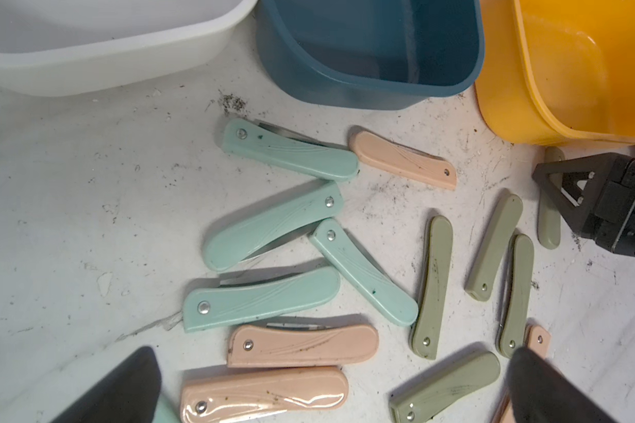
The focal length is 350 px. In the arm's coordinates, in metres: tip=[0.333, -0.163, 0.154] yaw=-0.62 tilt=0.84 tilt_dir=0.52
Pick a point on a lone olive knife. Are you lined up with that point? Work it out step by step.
Lone olive knife: pixel (548, 225)
Going straight down, the gripper lands at: (249, 318)
Offset right in the picture ≈ 0.283 m
Offset up in the picture ≈ 0.065 m
Picture right, in the arm's axes = (cos(yaw), sin(yaw)) = (cos(-0.62), sin(-0.62)) = (0.814, -0.581)
Picture up, in the arm's axes = (-sin(yaw), cos(yaw)) = (0.581, 0.814)
Move = offset right · picture right + offset up · picture up = 0.283 · (0.814, -0.581) + 0.065 · (0.581, 0.814) = (0.268, -0.112) m
Target = tip + move = (0.333, -0.163) + (0.268, -0.112) = (0.601, -0.275) m
Distance to move = √(0.268² + (-0.112)²) = 0.290 m
Lined up (within 0.02 m)? 0.290 ≥ 0.02, so no
